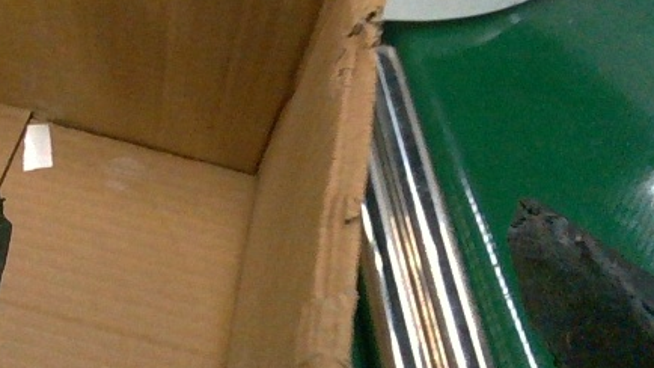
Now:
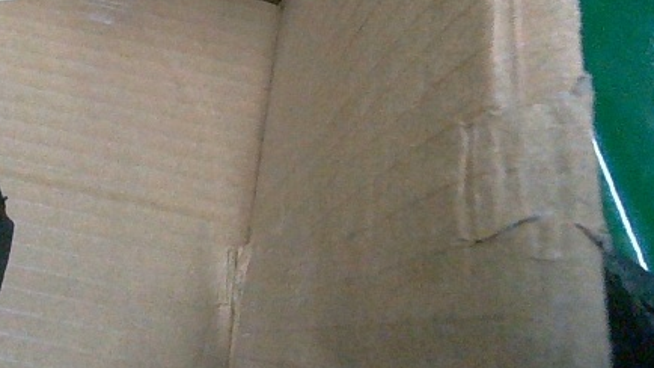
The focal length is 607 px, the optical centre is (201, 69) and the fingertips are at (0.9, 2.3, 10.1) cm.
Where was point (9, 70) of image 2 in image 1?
[43, 224]
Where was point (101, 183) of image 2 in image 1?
[110, 320]
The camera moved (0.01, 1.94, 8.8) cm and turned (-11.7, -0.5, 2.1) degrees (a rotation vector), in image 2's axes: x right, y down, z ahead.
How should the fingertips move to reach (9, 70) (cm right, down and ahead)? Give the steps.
Same point in image 1: (43, 224)
Lens distortion: small
Corrected for the turn = (43, 224) rotated by (11.7, 0.5, -2.1) degrees = (57, 102)
Parallax in x = 57 - 9 = 48 px
Pixels from centre = 57 - 201 = -144 px
Depth = (focal length * move right - pixels from centre * move ahead) / parallax = (607 * 0.01 - (-144) * 8.8) / 48 = (6.07 - (-1267.2)) / 48 = 1273.27 / 48 = 26.5 cm
Right of the camera = (x - centre x) * depth / focal length = (9 - 201) * 26.5 / 607 = -8.4 cm
Down from the camera = (y - centre y) * depth / focal length = (70 - 69) * 26.5 / 607 = 0.0 cm
From the fingertips = (right, down, depth) - fingertips = (-8.4, 0.0, 26.5) - (0.9, 2.3, 10.1) = (-9.3, -2.3, 16.4) cm
Between the fingers? no
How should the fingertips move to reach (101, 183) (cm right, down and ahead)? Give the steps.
Same point in image 1: (110, 320)
Lens distortion: small
Corrected for the turn = (110, 320) rotated by (11.7, 0.5, -2.1) degrees = (127, 187)
Parallax in x = 127 - 101 = 26 px
Pixels from centre = 127 - 201 = -74 px
Depth = (focal length * move right - pixels from centre * move ahead) / parallax = (607 * 0.01 - (-74) * 8.8) / 26 = (6.07 - (-651.2)) / 26 = 657.27 / 26 = 25.3 cm
Right of the camera = (x - centre x) * depth / focal length = (101 - 201) * 25.3 / 607 = -4.2 cm
Down from the camera = (y - centre y) * depth / focal length = (183 - 69) * 25.3 / 607 = 4.8 cm
From the fingertips = (right, down, depth) - fingertips = (-4.2, 4.8, 25.3) - (0.9, 2.3, 10.1) = (-5.1, 2.5, 15.2) cm
Between the fingers? no
